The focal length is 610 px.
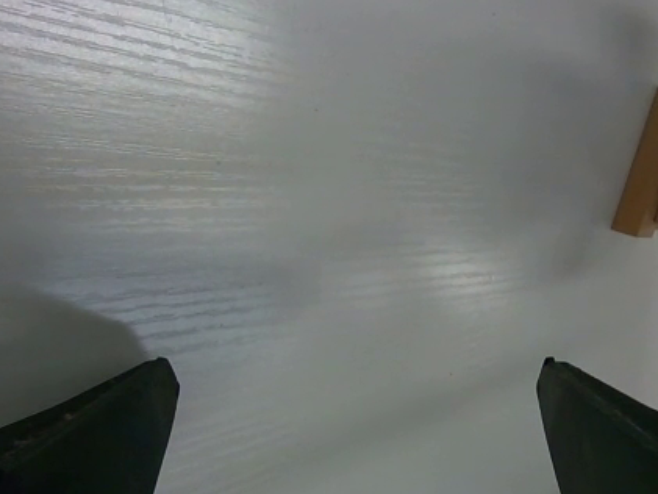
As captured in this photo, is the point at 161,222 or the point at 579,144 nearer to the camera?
the point at 161,222

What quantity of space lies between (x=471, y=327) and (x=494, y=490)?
12.8cm

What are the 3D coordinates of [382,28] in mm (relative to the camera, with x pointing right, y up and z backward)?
(15, 60, -172)

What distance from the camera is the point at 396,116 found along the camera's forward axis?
0.611 feet

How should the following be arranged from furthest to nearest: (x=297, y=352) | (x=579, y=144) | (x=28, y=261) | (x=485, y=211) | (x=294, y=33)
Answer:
(x=579, y=144) → (x=485, y=211) → (x=297, y=352) → (x=294, y=33) → (x=28, y=261)

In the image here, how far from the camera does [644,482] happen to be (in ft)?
0.279

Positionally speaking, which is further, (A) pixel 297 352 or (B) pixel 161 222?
(A) pixel 297 352

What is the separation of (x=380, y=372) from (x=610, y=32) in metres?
0.171

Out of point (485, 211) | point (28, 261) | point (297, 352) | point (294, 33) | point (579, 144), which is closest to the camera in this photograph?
point (28, 261)

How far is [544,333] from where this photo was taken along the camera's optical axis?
0.989ft

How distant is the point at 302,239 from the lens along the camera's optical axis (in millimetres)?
176

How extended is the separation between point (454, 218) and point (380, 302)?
0.139 ft

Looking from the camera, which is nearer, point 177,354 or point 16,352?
point 16,352

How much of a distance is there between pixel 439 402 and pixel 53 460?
18.6 cm

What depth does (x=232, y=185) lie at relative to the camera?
0.512 feet

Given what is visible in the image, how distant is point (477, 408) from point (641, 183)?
0.477 ft

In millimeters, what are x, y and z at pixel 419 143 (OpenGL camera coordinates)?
(29, 33, -197)

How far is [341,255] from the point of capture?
18.9 centimetres

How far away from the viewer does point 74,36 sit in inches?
4.85

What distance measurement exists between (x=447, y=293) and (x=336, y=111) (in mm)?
93

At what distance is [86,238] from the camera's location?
0.136m

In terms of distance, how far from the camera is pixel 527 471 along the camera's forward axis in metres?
0.347

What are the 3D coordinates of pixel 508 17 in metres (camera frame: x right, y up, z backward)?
(0.060, 0.077, -0.207)
